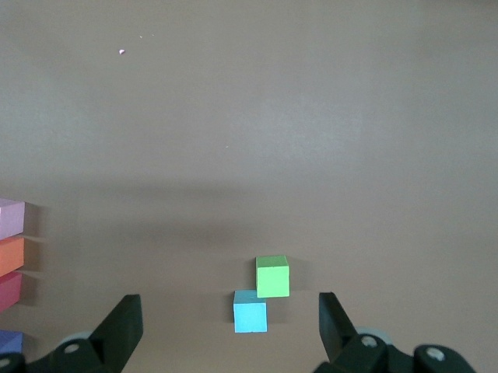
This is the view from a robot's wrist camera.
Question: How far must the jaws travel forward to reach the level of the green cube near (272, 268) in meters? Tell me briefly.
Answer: Around 0.379 m to go.

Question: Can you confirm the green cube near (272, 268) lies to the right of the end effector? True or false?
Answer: True

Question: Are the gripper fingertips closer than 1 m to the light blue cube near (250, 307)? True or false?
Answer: True

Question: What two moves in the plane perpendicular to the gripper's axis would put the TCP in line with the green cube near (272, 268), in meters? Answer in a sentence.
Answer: Move 0.055 m right and 0.134 m down.

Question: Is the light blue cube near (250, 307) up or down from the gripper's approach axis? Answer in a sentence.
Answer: The gripper should go down.

